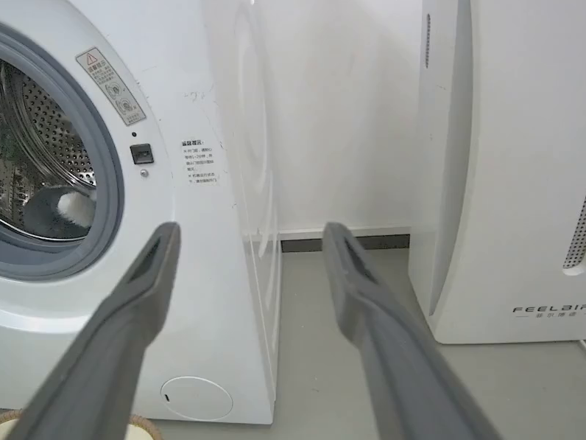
(1) Estimate the distance from the camera to pixel (59, 246).
Solution: 51.7 centimetres.
(2) closer to camera: pixel (263, 234) or pixel (254, 236)?
Solution: Pixel (254, 236).
(3) distance camera pixel (235, 270)
Solution: 42.8 centimetres.
